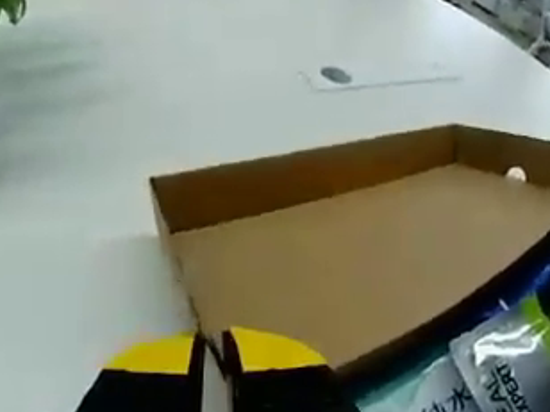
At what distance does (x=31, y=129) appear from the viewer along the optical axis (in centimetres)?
31.5

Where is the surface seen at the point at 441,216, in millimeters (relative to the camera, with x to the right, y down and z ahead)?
(115, 10, 243)

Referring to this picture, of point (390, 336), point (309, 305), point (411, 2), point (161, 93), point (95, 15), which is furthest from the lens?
point (411, 2)

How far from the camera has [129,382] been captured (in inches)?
3.09

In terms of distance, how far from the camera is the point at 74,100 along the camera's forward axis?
35.4cm

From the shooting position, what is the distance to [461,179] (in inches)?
11.95

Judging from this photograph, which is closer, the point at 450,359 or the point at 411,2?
the point at 450,359

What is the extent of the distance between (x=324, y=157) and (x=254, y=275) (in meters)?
0.12

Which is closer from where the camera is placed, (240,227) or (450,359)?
(450,359)

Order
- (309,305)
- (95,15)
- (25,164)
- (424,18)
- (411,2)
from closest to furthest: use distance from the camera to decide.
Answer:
(309,305), (25,164), (95,15), (424,18), (411,2)

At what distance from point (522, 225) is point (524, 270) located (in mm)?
29

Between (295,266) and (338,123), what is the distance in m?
0.23

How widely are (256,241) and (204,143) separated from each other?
144mm

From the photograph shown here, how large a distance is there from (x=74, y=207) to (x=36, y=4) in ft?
1.89

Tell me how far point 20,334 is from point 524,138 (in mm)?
415

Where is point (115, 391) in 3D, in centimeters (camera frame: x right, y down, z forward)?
(-3.5, 4.4, 7.4)

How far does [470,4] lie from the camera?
3.90 m

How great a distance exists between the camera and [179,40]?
1.573 feet

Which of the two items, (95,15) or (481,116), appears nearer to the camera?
(481,116)

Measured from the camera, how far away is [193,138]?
0.34m

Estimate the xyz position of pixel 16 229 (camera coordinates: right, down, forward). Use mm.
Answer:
(-194, 23, 240)

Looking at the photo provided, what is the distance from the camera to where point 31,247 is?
0.767 feet

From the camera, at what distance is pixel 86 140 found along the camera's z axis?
317 millimetres
